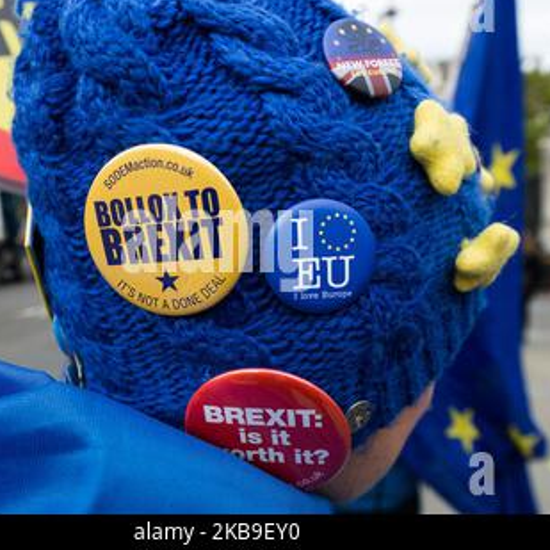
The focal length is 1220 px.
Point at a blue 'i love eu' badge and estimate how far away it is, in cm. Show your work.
Position in the image: (319, 255)
Edges: (287, 303), (351, 209)
Apparent size = sqrt((351 - 287)^2 + (303 - 209)^2) = 114 px
Physical size ≈ 3.8 cm
Distance = focal length * physical size / apparent size = 1220 * 3.8 / 114 = 40.7 cm
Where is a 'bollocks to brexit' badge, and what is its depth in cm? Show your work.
Position in the image: (166, 230)
Edges: (118, 155), (214, 305)
Apparent size = sqrt((214 - 118)^2 + (305 - 155)^2) = 178 px
Physical size ≈ 5.9 cm
Distance = focal length * physical size / apparent size = 1220 * 5.9 / 178 = 40.4 cm
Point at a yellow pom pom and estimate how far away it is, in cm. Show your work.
Position in the image: (442, 146)
Edges: (426, 100), (458, 191)
Apparent size = sqrt((458 - 426)^2 + (191 - 100)^2) = 96 px
Physical size ≈ 3.3 cm
Distance = focal length * physical size / apparent size = 1220 * 3.3 / 96 = 41.9 cm
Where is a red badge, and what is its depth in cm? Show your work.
Position in the image: (273, 424)
Edges: (194, 396), (349, 452)
Apparent size = sqrt((349 - 194)^2 + (452 - 396)^2) = 165 px
Physical size ≈ 5.6 cm
Distance = focal length * physical size / apparent size = 1220 * 5.6 / 165 = 41.4 cm
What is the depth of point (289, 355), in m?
0.411
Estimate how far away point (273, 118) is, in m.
0.398
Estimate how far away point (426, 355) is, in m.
0.445
